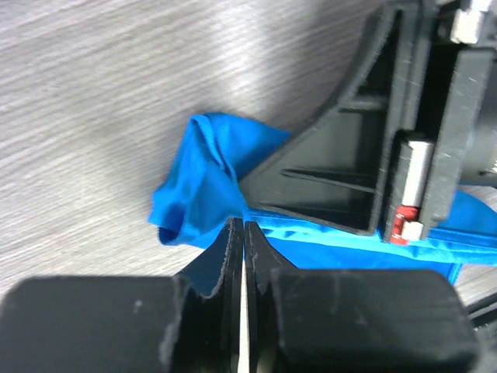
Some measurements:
Seen from the camera, the bunched cloth at (210, 171) lies at a depth of 17 centimeters.
The arm's lateral step to align the jaws with the bunched cloth at (210, 171) is 2 centimeters to the left.
